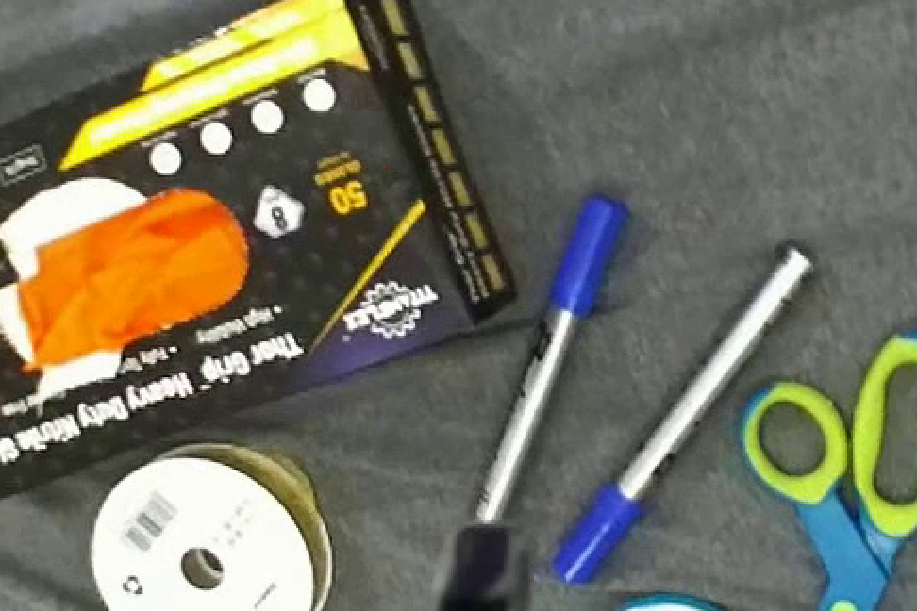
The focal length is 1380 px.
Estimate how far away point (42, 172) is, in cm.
51.8
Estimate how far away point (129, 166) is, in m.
0.512
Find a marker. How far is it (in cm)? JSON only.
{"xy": [608, 519], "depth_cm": 56.2}
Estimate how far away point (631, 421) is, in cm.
56.3
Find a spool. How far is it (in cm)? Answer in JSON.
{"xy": [214, 553], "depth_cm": 59.0}
